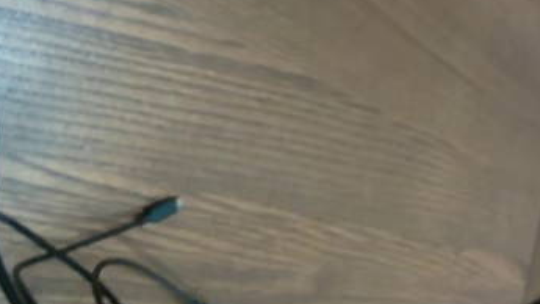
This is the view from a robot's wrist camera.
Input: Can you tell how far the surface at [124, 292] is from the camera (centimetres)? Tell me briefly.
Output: Somewhere near 34.6 cm.
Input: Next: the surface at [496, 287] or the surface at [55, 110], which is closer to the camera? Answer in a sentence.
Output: That's the surface at [55, 110].
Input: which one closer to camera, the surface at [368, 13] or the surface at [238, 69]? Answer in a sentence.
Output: It's the surface at [238, 69].
